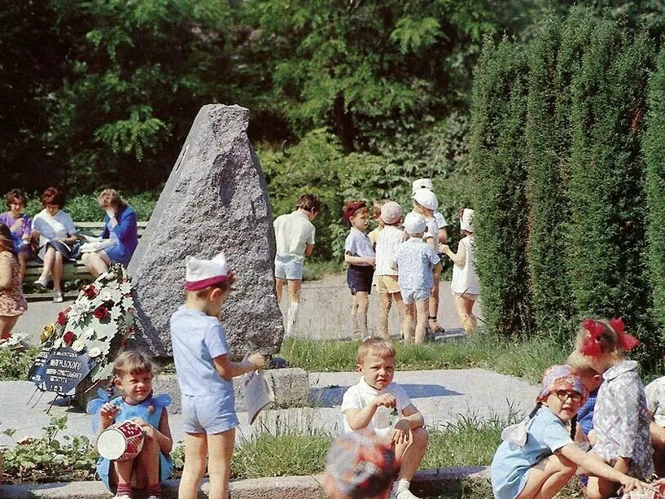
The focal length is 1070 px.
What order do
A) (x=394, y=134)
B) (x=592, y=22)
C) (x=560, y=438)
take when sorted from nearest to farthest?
(x=560, y=438) → (x=592, y=22) → (x=394, y=134)

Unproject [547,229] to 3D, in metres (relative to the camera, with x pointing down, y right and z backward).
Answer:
(-0.20, 2.12, -10.65)

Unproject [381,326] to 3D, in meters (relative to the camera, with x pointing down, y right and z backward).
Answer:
(0.84, 0.53, -11.65)

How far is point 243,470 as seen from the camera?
247 inches

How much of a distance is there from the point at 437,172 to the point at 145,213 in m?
6.00

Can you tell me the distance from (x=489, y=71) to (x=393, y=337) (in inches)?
123

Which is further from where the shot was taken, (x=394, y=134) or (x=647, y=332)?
(x=394, y=134)

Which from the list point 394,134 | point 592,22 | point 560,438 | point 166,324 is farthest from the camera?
point 394,134

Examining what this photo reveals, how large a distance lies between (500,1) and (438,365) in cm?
1531

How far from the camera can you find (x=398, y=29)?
22.6 m

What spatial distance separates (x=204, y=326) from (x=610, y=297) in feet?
17.2

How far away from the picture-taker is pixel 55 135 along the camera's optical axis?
23179 mm

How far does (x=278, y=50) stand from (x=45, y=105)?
5313 mm

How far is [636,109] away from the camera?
9.41 m

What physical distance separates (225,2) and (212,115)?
51.6ft

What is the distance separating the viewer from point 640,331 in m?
9.38

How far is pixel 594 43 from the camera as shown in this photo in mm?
9541

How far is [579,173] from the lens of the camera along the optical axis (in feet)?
31.7

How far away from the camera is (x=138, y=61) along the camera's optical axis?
22.9 m

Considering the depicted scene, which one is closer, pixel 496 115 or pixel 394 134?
pixel 496 115

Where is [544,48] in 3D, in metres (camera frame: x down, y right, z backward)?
(-1.99, 2.10, -10.67)

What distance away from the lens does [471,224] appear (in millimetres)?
12196

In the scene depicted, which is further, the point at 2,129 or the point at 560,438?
the point at 2,129
